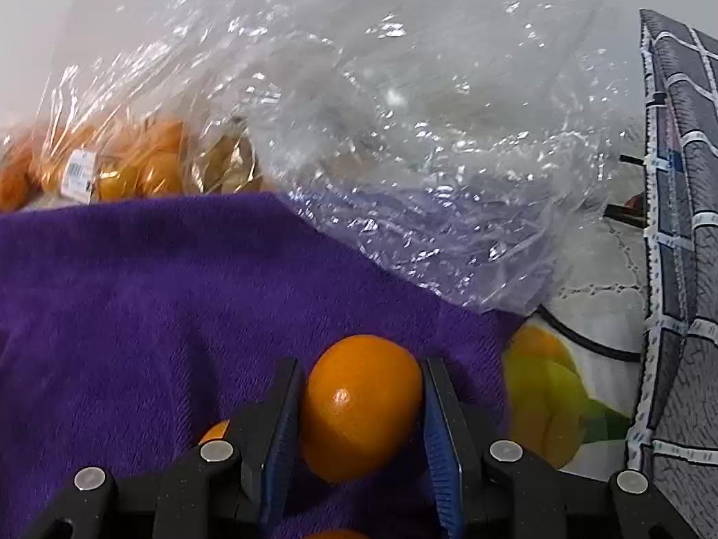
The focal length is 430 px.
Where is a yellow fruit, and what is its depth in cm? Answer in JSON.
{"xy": [362, 401], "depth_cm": 9.9}
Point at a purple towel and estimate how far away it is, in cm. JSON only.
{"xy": [128, 326], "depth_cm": 18.5}
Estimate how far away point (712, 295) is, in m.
0.112
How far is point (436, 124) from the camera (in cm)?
17.6
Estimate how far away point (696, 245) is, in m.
0.122
